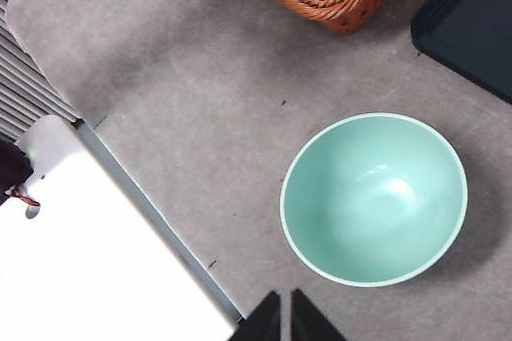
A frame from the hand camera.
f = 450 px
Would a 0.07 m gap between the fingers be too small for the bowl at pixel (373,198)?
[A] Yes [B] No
A
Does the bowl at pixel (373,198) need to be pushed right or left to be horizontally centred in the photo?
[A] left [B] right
A
